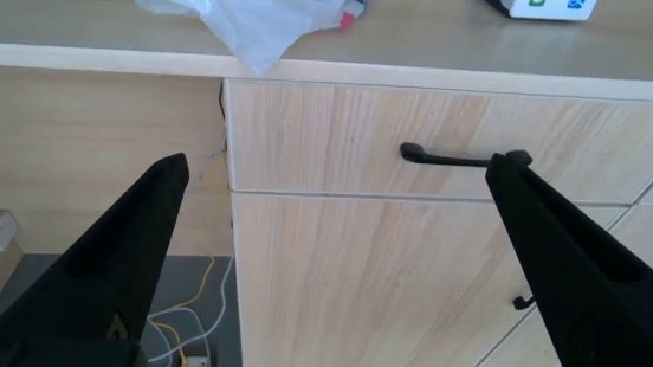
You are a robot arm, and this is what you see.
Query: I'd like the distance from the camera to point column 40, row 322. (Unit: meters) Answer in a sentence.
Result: Point column 40, row 322 is at a depth of 0.068 meters.
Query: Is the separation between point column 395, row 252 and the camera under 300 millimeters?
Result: No.
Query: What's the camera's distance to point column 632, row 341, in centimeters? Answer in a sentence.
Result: Point column 632, row 341 sits 7.4 centimeters from the camera.
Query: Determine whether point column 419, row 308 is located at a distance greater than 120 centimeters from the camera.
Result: No.
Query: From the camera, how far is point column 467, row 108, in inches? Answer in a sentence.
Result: Point column 467, row 108 lies at roughly 13.4 inches from the camera.
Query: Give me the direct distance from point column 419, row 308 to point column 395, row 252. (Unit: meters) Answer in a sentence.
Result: Point column 419, row 308 and point column 395, row 252 sit about 0.153 meters from each other.
